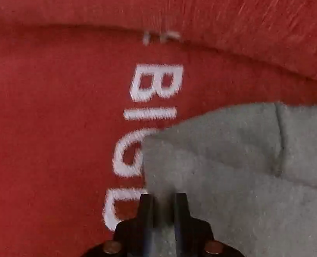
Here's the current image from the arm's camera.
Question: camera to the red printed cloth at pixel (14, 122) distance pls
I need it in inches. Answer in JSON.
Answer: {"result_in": 6.7}

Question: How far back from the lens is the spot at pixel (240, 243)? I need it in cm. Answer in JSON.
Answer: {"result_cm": 12.4}

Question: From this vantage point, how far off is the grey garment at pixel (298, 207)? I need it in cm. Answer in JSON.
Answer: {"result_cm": 13.1}

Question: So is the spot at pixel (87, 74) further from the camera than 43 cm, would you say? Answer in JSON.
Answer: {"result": false}

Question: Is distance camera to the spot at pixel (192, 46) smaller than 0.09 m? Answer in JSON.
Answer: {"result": false}

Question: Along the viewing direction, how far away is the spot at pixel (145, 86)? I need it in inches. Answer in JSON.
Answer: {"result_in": 6.8}

